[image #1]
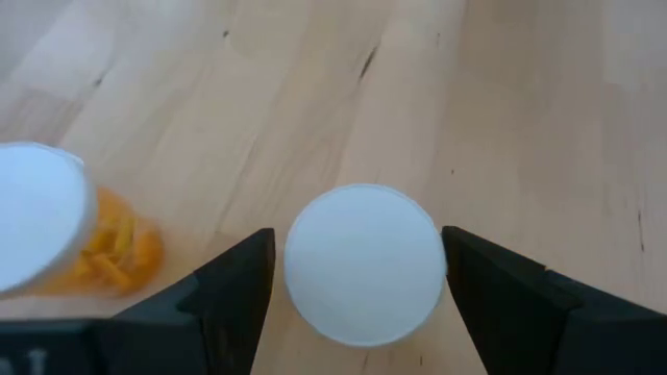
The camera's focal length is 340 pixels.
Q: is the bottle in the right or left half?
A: Left.
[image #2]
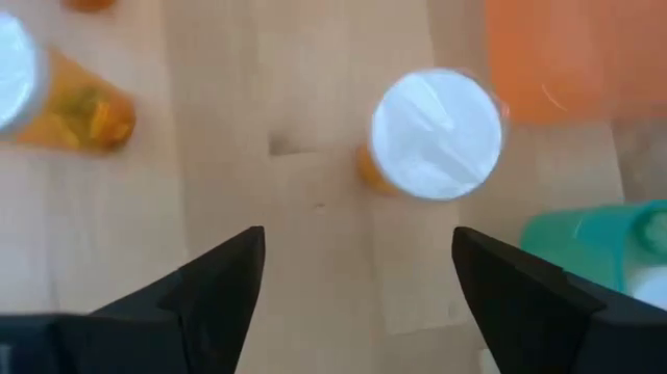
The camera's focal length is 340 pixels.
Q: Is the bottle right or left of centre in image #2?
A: Left.
